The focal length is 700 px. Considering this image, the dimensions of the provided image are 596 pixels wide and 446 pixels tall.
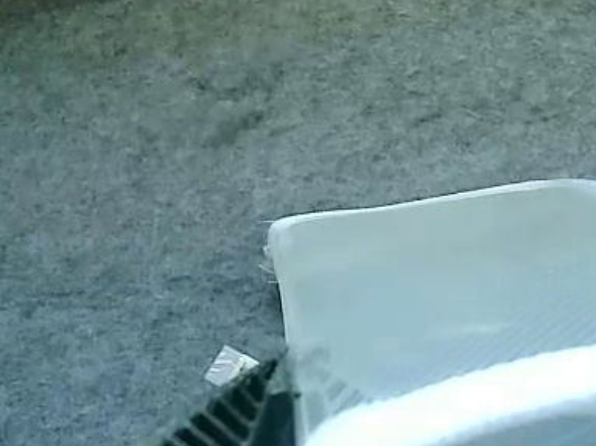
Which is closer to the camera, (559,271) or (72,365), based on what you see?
(559,271)

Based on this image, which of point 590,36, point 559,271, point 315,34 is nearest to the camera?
point 559,271

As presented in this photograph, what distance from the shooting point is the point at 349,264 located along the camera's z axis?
0.995 feet

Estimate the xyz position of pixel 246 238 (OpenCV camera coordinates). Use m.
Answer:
(-0.024, 0.007, 0.327)

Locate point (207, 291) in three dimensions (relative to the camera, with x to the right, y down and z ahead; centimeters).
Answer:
(-4.1, 3.1, 31.8)

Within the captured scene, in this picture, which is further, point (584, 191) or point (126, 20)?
point (126, 20)

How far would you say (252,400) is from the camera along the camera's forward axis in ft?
0.390

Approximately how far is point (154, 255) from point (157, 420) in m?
0.078

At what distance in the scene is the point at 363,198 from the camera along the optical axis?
1.069ft

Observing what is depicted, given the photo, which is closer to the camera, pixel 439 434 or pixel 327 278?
pixel 439 434

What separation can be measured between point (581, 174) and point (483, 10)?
10.7 cm

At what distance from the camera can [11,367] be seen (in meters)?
0.317

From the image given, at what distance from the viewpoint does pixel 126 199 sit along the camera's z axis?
1.143 ft

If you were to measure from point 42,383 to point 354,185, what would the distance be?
0.165 meters

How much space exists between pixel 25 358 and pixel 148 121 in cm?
13.1

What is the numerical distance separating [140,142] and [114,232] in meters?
0.051

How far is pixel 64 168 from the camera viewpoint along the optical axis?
1.194 feet

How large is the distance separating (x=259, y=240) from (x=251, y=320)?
40 millimetres

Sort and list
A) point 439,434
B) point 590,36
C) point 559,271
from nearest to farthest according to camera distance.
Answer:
point 439,434, point 559,271, point 590,36

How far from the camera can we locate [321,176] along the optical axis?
336 mm

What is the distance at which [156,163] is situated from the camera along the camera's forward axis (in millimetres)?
355

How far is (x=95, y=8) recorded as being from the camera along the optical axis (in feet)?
1.352

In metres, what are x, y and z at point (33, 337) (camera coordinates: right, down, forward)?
(-0.120, 0.052, 0.323)
